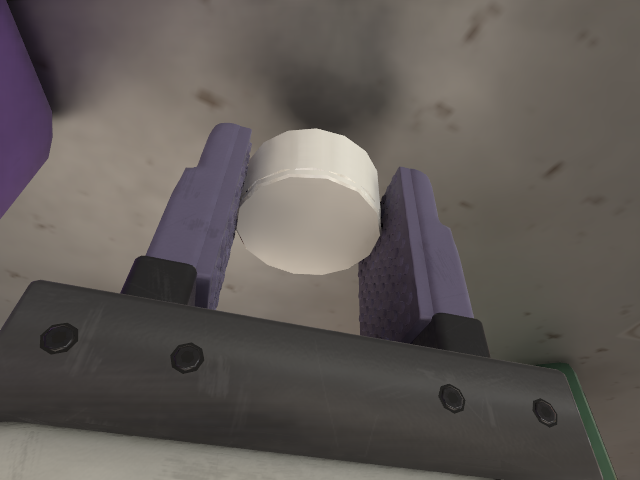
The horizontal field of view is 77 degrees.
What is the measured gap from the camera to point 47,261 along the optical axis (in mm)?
214

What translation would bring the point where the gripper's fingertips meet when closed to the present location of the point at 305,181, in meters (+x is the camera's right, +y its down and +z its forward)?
(-0.001, 0.000, -0.024)

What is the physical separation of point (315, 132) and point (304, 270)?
45 millimetres

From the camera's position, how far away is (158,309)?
64 mm

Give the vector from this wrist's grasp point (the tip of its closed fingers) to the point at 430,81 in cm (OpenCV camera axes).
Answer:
(3.8, -3.7, 0.1)

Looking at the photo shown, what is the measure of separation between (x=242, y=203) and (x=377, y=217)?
38mm

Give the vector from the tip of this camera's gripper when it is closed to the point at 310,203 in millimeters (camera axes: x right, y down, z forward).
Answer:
(0, 5, -18)

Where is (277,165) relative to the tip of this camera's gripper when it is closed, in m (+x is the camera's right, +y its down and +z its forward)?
(-0.009, -0.005, -0.021)

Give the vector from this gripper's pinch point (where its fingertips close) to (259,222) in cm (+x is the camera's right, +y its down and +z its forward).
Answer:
(-1.5, 1.0, -1.2)

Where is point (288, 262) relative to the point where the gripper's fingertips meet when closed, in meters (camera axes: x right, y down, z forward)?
(-0.008, 0.022, 0.002)

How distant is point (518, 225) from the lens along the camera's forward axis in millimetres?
179

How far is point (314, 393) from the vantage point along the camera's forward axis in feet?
0.20

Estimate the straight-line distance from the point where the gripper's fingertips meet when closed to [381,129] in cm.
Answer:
3.8

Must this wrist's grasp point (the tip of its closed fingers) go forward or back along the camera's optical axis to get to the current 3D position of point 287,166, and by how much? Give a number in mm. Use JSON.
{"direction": "back", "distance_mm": 22}

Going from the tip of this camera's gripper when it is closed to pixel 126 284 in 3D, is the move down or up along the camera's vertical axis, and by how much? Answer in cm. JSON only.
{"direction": "down", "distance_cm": 2.3}

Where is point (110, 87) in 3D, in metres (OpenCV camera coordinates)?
(-0.071, -0.052, 0.138)

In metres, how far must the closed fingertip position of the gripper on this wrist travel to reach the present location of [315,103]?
0.03

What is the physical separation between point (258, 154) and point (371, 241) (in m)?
0.04

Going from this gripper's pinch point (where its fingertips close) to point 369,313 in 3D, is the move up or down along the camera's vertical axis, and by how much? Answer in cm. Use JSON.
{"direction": "down", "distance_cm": 3.6}

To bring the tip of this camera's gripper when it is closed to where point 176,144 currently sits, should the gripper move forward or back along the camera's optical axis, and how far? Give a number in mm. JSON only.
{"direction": "forward", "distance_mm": 24}
